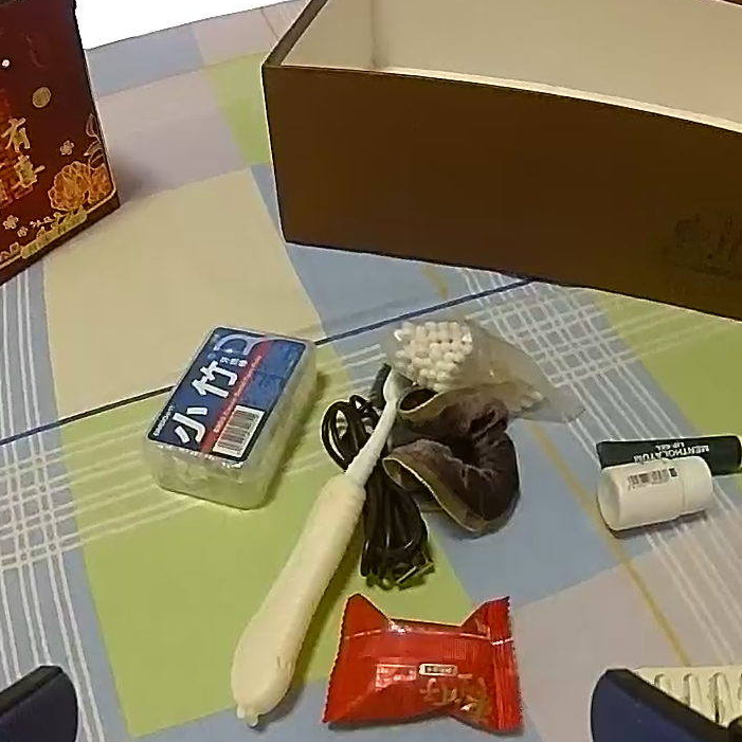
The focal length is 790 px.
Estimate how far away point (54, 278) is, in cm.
44.8
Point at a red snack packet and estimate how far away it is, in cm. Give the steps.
Location: (397, 670)
Edges: (336, 657), (515, 666)
Apparent size = sqrt((515 - 336)**2 + (666 - 657)**2) = 179 px
Real size ~ 6.7 cm
Distance = focal length * real size / apparent size = 790 * 6.7 / 179 = 29.6 cm
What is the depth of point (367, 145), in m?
0.380
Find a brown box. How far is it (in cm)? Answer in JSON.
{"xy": [514, 111], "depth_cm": 34.0}
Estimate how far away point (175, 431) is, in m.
0.340
